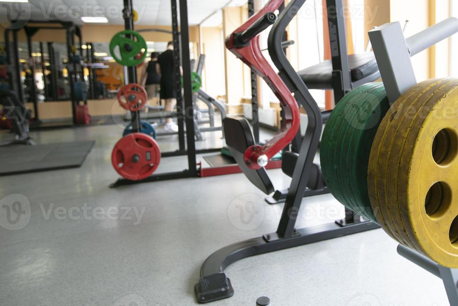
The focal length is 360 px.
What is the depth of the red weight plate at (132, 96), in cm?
372.1
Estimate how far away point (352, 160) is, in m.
0.927
